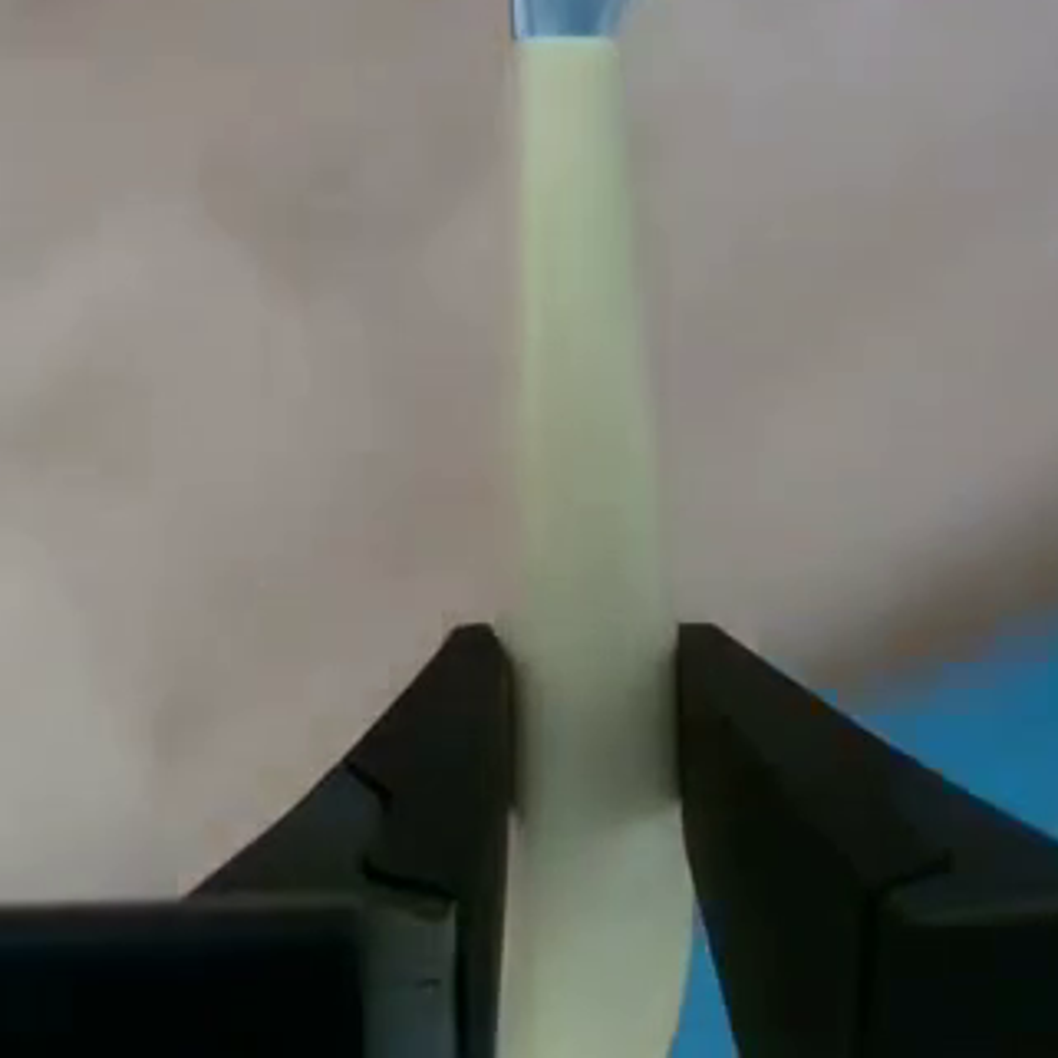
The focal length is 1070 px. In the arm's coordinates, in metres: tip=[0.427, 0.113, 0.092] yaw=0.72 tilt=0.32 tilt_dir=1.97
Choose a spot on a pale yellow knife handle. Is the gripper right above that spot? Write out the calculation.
Pale yellow knife handle: pixel (575, 367)
Spot straight below the gripper: (575, 661)
Error right in the picture ≈ -0.002 m
Error up in the picture ≈ 0.030 m
Picture right, in the arm's axes = (cos(yaw), sin(yaw)) = (cos(0.72), sin(0.72)) = (0.752, 0.659)
Picture up, in the arm's axes = (-sin(yaw), cos(yaw)) = (-0.659, 0.752)
Move = error right × picture right + error up × picture up = -0.002 × (0.752, 0.659) + 0.030 × (-0.659, 0.752) = (-0.021, 0.021) m
Goal = tip + move = (0.427, 0.113) + (-0.021, 0.021) = (0.406, 0.134) m
Length of the move = √((-0.021)² + 0.021²) = 0.030 m
Lined up (within 0.02 m)? 0.030 ≥ 0.02, so no
